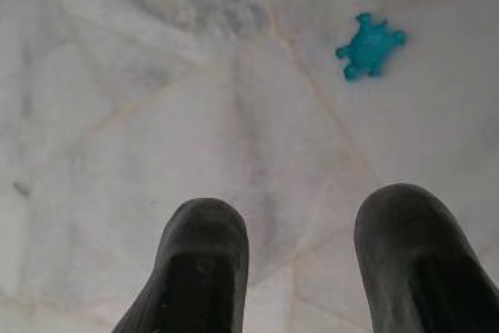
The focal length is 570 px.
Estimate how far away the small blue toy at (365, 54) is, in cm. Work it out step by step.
Actual size ≈ 9.6 cm
Edges: (349, 81), (386, 21)
Apparent size = √((386 - 349)² + (81 - 21)²) = 70 px
Distance from the camera = focal length · actual size / apparent size = 570 · 9.6 / 70 = 78.2 cm
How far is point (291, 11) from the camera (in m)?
0.801
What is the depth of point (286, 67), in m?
0.782
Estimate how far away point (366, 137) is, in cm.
74.0
